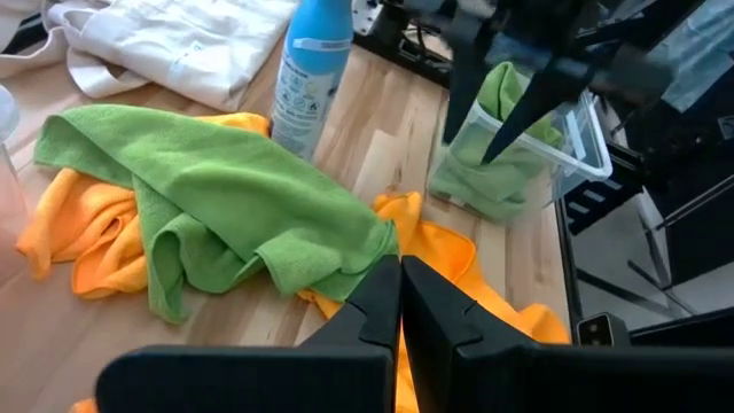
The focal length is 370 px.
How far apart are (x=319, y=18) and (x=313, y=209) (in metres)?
0.171

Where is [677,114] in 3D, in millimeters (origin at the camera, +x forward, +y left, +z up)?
(2535, -2124, 658)

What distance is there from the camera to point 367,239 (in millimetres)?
386

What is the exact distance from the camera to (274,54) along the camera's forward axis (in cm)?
57.2

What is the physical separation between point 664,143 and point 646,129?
254.5 cm

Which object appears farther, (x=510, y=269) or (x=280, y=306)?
(x=510, y=269)

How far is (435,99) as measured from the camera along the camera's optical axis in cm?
66.8

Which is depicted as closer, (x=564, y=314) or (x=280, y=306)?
(x=280, y=306)

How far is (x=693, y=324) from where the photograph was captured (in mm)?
1302

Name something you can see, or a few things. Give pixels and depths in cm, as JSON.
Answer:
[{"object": "green towel", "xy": [231, 195], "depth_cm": 34.4}]

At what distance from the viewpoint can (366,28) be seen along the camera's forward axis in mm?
684

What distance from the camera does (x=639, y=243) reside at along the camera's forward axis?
2276 millimetres

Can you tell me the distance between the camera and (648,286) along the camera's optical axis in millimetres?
2048

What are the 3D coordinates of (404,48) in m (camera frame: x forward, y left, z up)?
(0.693, -0.065, 0.301)

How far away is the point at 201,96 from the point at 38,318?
0.277 meters

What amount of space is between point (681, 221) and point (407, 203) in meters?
2.698

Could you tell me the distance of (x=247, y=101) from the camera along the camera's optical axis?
49.5cm

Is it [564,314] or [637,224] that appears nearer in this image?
[564,314]
